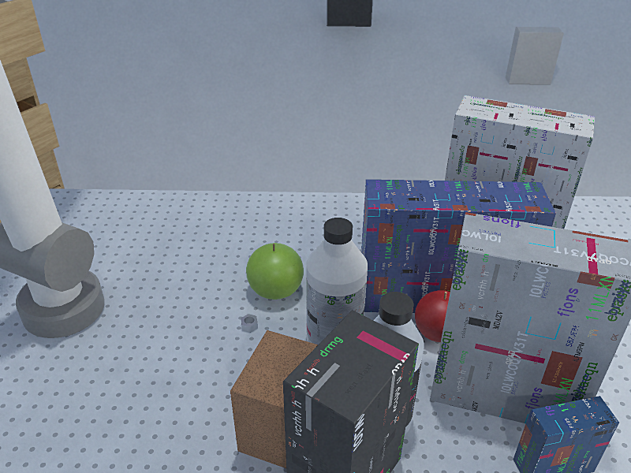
Where along the depth axis is the bottle at x=334, y=280, counting from the camera, in cm?
Answer:
64
Work out which of the box at x=266, y=396 and the surface at x=1, y=234 is closer to the camera.
Answer:
box at x=266, y=396
Is the surface at x=169, y=167 nearer the camera than the surface at x=394, y=236, or is it the reverse?
Answer:
surface at x=394, y=236
How far is the surface at x=273, y=378 from where the picture was taken, in cm?
Answer:
57
I want to know how far the surface at x=489, y=392 is from the camera. In cm, please.
Answer:
63
Checking: how far is the box at x=266, y=396 from the surface at x=489, y=392, in cm?
Answer:
24
